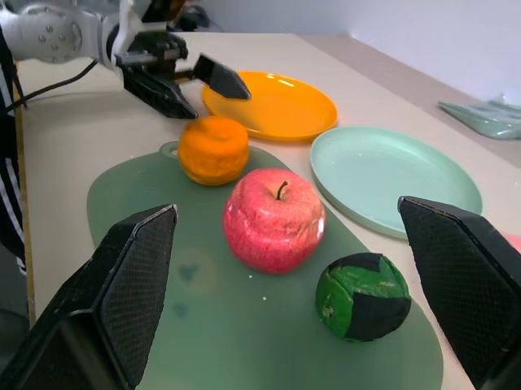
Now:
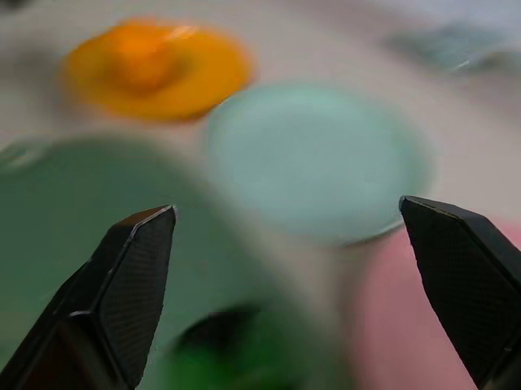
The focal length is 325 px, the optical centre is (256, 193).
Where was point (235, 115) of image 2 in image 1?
[329, 146]
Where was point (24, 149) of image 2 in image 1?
[179, 148]
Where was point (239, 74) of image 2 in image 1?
[328, 118]
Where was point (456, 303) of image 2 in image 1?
on the gripper
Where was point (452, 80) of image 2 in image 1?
[495, 142]
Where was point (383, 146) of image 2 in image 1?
[446, 181]
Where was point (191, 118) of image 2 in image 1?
[295, 144]
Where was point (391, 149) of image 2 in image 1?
[453, 183]
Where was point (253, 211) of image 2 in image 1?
[353, 210]
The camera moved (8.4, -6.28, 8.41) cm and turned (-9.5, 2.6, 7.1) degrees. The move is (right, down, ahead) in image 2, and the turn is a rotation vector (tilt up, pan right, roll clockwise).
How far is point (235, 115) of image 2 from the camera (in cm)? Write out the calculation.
Same point in image 1: (329, 146)
Lens distortion: small
With the camera's turn undone = (329, 146) rotated by (9.5, -2.6, -7.1) degrees = (306, 82)
Disparity in x = 306 - 235 = 71 px
Pixels from centre = 306 - 256 = 50 px
Depth = (focal length * move right - pixels from centre * move ahead) / disparity = (325 * 8.4 - 50 * 8.41) / 71 = (2730 - 420.5) / 71 = 2309.5 / 71 = 32.5 cm
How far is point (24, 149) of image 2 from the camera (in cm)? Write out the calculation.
Same point in image 1: (179, 148)
Lens distortion: small
With the camera's turn undone = (179, 148) rotated by (9.5, -2.6, -7.1) degrees = (152, 102)
Disparity in x = 152 - 24 = 128 px
Pixels from centre = 152 - 256 = -104 px
Depth = (focal length * move right - pixels from centre * move ahead) / disparity = (325 * 8.4 - (-104) * 8.41) / 128 = (2730 - (-874.64)) / 128 = 3604.64 / 128 = 28.2 cm
